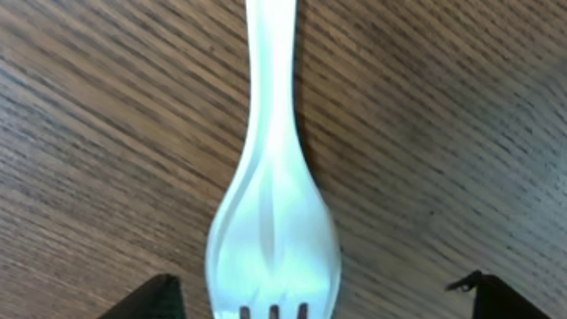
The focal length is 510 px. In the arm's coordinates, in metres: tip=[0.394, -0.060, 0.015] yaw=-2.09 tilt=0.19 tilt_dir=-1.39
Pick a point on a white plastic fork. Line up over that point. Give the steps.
White plastic fork: pixel (272, 237)
Going straight down, the gripper lands at: (312, 237)
Error right in the picture ≈ -0.009 m
Error up in the picture ≈ 0.001 m
Picture right, in the arm's axes = (cos(yaw), sin(yaw)) = (cos(-2.09), sin(-2.09)) = (-0.496, -0.868)
Picture up, in the arm's axes = (-sin(yaw), cos(yaw)) = (0.868, -0.496)
Move = error right × picture right + error up × picture up = -0.009 × (-0.496, -0.868) + 0.001 × (0.868, -0.496) = (0.005, 0.007) m
Goal = tip + move = (0.394, -0.060) + (0.005, 0.007) = (0.399, -0.053) m
Distance to move = √(0.005² + 0.007²) = 0.009 m
Already lined up (within 0.02 m)? 0.009 < 0.02, so yes
